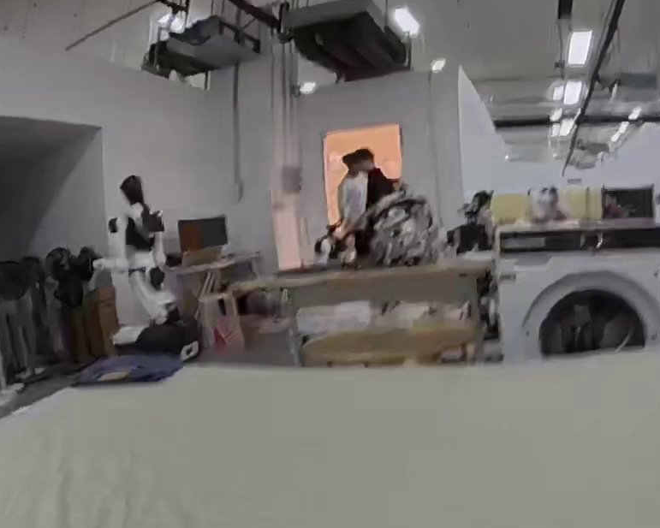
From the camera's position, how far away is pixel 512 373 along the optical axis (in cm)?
86.2

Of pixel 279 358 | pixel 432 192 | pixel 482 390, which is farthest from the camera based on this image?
pixel 432 192

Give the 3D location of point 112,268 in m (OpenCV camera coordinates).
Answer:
(-1.817, -0.011, 3.901)

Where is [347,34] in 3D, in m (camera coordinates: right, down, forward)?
(0.029, -2.654, 5.425)

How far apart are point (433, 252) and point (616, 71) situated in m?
8.117

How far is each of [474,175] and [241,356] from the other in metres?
4.418

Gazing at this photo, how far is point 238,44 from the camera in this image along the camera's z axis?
585.9 cm

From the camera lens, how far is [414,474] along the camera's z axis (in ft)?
1.797

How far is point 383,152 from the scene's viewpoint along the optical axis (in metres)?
6.620

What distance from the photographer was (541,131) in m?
7.962

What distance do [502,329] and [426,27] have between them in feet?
28.258

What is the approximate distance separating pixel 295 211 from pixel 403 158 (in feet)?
5.380

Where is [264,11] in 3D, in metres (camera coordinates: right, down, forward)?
(-1.022, -3.057, 5.670)

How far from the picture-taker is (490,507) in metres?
0.440

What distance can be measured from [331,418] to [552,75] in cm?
893.1

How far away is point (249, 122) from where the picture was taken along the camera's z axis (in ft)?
21.484

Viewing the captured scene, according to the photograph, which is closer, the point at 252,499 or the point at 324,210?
the point at 252,499

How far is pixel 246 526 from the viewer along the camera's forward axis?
19.41 inches

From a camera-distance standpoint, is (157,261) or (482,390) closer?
(482,390)

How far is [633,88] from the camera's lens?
706.0 centimetres

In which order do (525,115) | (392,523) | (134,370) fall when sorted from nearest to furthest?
1. (392,523)
2. (134,370)
3. (525,115)

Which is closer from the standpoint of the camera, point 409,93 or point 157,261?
point 157,261

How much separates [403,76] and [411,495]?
260.69 inches
